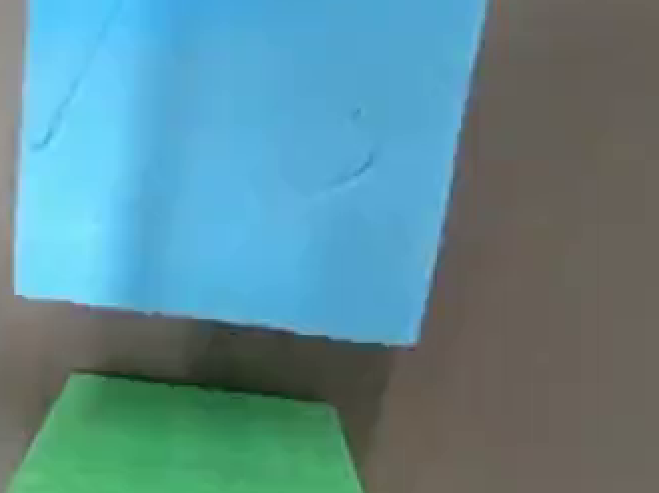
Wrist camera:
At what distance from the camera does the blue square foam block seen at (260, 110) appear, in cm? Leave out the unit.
11
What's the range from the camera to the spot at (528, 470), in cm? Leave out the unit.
19
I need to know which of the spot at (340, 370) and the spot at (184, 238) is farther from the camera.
spot at (340, 370)
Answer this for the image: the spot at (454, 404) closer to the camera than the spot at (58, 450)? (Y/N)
N
